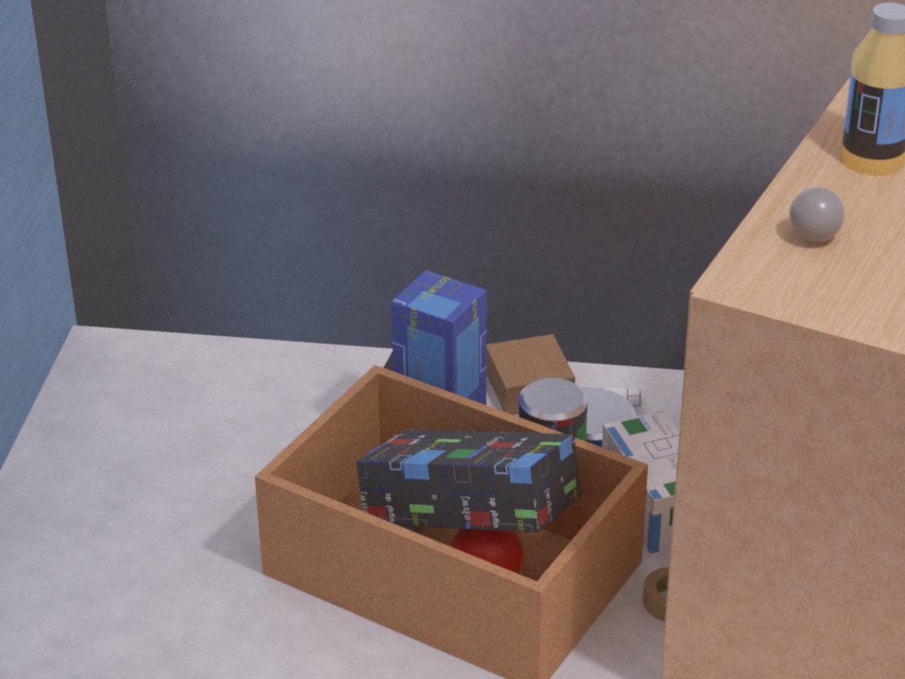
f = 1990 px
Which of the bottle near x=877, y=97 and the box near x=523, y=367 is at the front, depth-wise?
The bottle.
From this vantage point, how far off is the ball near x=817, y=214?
1.54 metres.
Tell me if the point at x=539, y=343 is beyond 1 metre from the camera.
Yes.
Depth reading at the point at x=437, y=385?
1.93 metres.
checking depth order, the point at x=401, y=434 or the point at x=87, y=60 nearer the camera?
The point at x=401, y=434.
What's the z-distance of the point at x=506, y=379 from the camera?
2.07 metres.
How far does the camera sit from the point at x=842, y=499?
1.54 metres.
